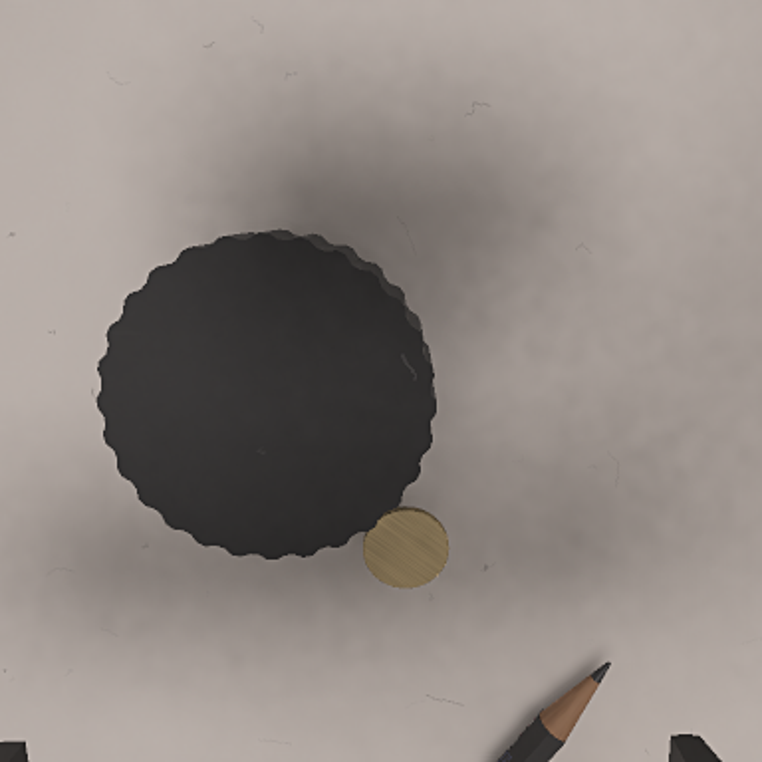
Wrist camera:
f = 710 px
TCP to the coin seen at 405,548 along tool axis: 6 cm.
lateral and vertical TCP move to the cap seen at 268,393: 2 cm to the left, 4 cm up.
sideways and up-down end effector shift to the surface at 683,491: 7 cm to the right, 1 cm up.
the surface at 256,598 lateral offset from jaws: 3 cm to the left.
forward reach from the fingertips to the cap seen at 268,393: 4 cm.
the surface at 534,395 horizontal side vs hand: Right.
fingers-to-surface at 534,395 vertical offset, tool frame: 3 cm up.
